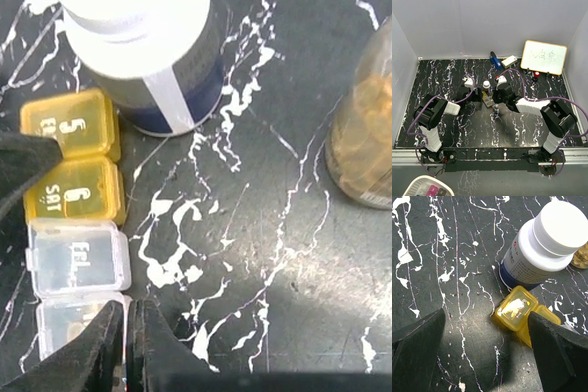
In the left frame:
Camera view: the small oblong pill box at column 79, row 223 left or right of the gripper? Left.
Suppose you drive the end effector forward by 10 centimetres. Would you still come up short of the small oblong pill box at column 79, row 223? Nope.
